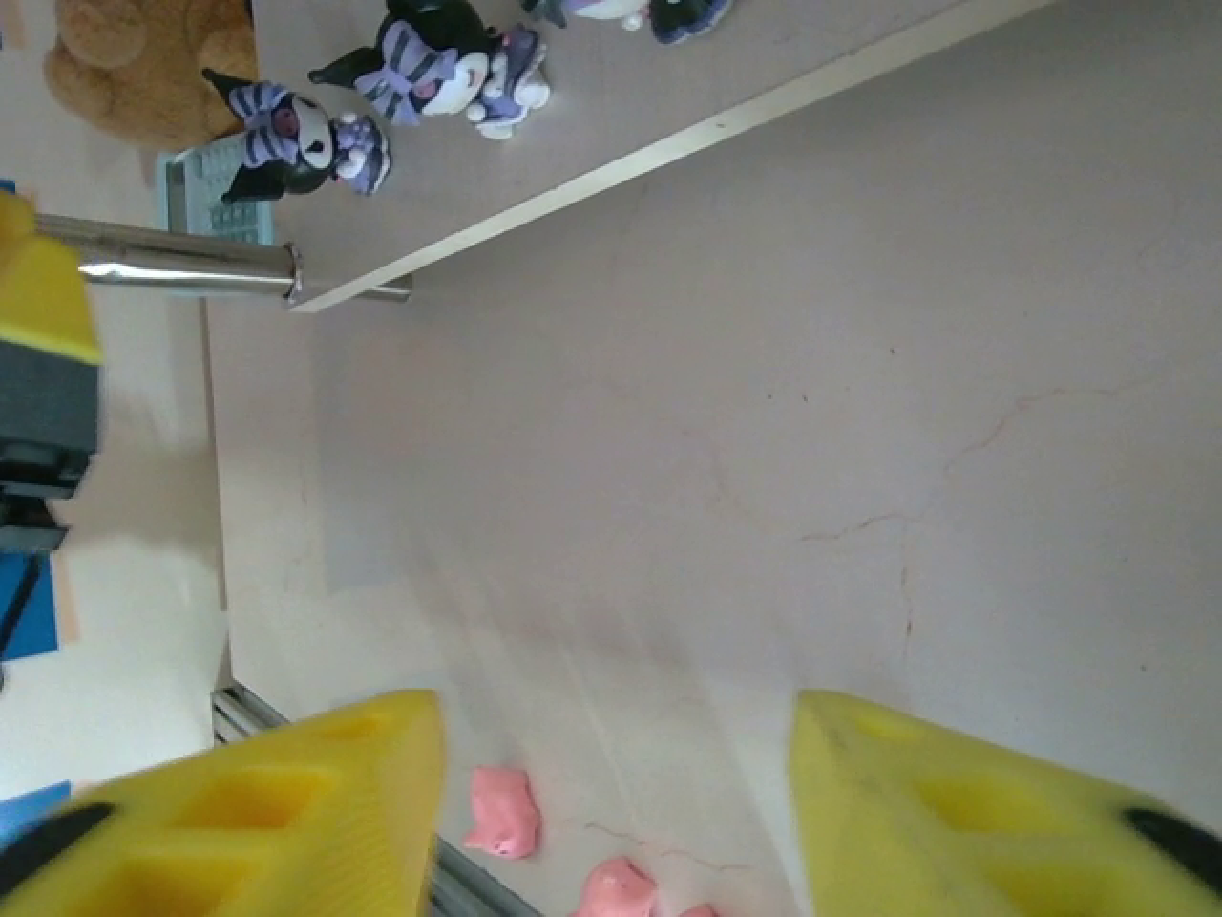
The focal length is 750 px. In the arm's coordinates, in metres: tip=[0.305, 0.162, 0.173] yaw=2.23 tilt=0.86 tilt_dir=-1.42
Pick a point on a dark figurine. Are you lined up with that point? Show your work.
Dark figurine: pixel (434, 62)
Spot straight below the gripper: (1027, 546)
Gap right in the picture ≈ -0.128 m
Gap up in the picture ≈ 0.134 m
Picture right, in the arm's axes = (cos(yaw), sin(yaw)) = (cos(2.23), sin(2.23)) = (-0.612, 0.790)
Picture up, in the arm's axes = (-sin(yaw), cos(yaw)) = (-0.790, -0.612)
Move = gap right * picture right + gap up * picture up = -0.128 * (-0.612, 0.790) + 0.134 * (-0.790, -0.612) = (-0.028, -0.183) m
Goal = tip + move = (0.305, 0.162) + (-0.028, -0.183) = (0.277, -0.021) m
Length of the move = sqrt((-0.028)^2 + (-0.183)^2) = 0.185 m
Lined up (within 0.02 m)? 0.185 >= 0.02, so no
